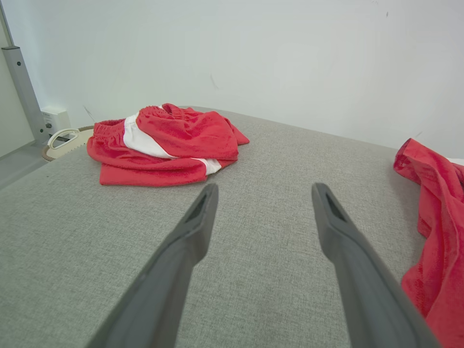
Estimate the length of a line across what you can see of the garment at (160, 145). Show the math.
Actual span ≈ 18.3 cm
Edges: (87, 145), (238, 145)
Span in the image = 238 − 87 = 151 px
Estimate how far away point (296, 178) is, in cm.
29.0
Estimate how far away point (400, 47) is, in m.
0.505
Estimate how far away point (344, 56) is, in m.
0.535
